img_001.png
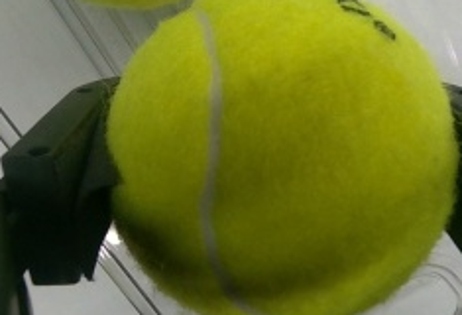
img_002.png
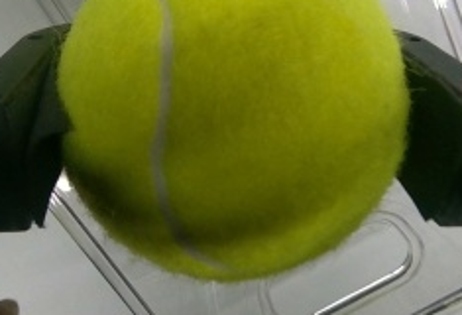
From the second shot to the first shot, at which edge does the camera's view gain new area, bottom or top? top
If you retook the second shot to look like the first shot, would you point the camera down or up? up
